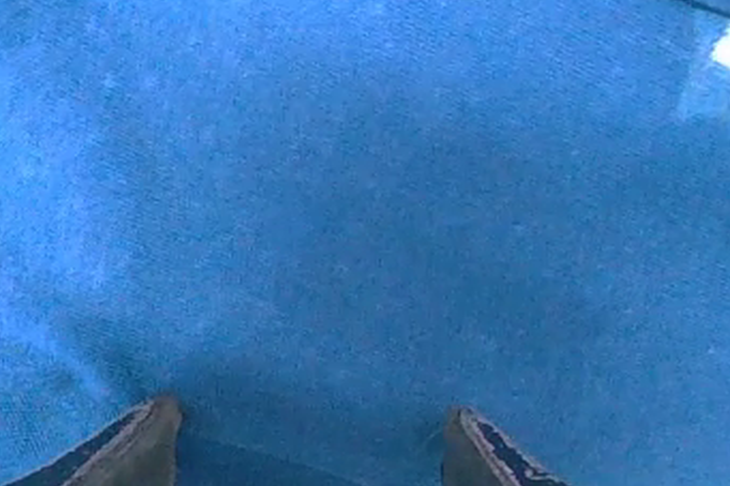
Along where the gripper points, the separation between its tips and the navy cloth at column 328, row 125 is 1.2 inches.
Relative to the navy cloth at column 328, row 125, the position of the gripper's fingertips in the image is lower.
